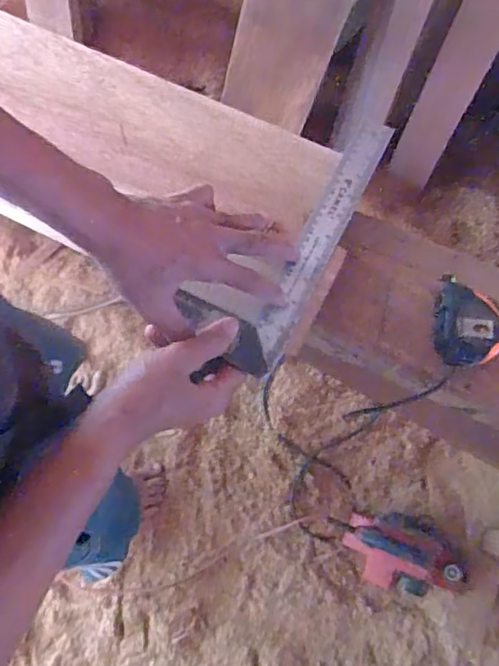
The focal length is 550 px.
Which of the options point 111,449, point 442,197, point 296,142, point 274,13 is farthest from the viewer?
point 442,197

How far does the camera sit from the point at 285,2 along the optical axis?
0.957m

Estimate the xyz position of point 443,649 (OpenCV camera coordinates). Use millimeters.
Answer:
(394, 641, 1102)

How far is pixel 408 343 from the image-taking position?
0.538 m

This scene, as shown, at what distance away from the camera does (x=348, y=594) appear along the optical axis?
1.148 metres

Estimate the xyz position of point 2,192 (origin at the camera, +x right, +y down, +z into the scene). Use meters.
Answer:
(-0.165, -0.094, 0.369)

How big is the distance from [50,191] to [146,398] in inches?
6.53

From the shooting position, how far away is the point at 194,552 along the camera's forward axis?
3.840 ft

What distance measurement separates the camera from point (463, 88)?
1.175 meters

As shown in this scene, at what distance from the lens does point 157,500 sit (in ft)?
3.911

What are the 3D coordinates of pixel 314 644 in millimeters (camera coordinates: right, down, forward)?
(132, 634, 1116)

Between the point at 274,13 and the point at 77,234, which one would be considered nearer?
the point at 77,234

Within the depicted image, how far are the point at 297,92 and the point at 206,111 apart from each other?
59.2 cm

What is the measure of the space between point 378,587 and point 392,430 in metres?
0.326

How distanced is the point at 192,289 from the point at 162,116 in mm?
217

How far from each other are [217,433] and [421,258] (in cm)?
75.8

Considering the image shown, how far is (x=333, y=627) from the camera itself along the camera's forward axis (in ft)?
3.703

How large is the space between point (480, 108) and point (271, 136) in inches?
33.10

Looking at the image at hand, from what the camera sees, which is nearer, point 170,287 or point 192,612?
point 170,287

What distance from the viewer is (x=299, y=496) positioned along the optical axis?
3.937 ft

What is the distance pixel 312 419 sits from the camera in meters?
1.209

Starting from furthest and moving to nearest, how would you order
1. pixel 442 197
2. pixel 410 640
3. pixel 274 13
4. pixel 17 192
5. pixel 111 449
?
pixel 442 197
pixel 410 640
pixel 274 13
pixel 111 449
pixel 17 192

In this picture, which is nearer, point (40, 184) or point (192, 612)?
point (40, 184)
